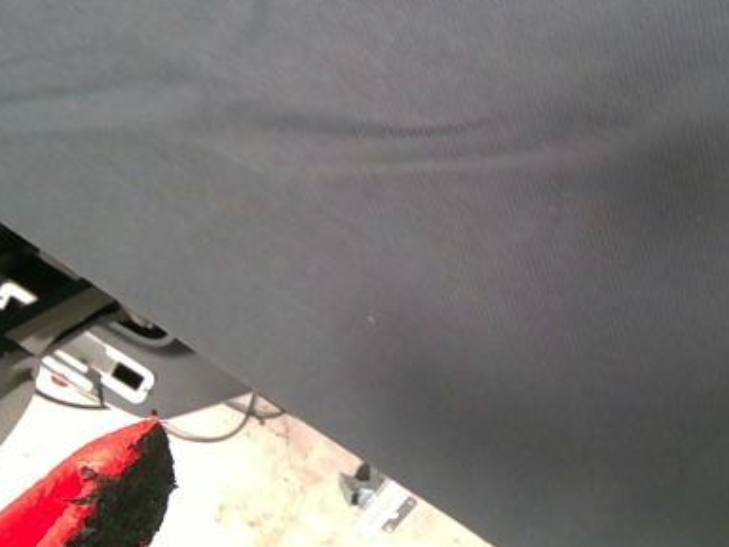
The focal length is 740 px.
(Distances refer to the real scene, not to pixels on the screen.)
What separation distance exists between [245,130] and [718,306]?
0.11 m

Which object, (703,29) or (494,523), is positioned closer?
(703,29)

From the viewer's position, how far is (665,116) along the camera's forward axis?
0.14 metres

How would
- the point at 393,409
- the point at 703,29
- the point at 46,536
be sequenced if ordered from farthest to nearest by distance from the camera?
the point at 393,409 → the point at 703,29 → the point at 46,536

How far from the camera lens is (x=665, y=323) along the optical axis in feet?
0.53

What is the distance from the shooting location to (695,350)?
16.1cm

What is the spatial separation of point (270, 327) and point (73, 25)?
8.1 centimetres

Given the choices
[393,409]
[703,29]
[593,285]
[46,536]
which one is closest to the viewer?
[46,536]

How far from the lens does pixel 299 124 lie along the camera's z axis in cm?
16.4

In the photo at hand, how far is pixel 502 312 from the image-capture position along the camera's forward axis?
17.0 centimetres

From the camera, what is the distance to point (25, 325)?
1.826ft

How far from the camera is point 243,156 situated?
17.0 cm

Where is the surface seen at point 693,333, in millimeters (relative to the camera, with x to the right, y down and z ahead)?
(75, 14, 160)

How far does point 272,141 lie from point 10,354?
0.39 metres

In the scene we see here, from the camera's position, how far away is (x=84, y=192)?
18.5 cm

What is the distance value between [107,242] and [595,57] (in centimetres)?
12.3

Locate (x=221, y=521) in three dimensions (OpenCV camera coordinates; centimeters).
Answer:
(-29.0, 50.9, 155.0)

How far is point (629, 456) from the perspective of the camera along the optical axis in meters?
0.18

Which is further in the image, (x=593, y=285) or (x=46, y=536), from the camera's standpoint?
(x=593, y=285)

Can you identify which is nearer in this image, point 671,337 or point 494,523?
point 671,337

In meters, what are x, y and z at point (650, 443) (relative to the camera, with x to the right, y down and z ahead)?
(0.071, 0.043, 0.175)

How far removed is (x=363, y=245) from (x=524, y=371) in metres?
0.05

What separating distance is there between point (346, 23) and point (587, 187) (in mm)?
61
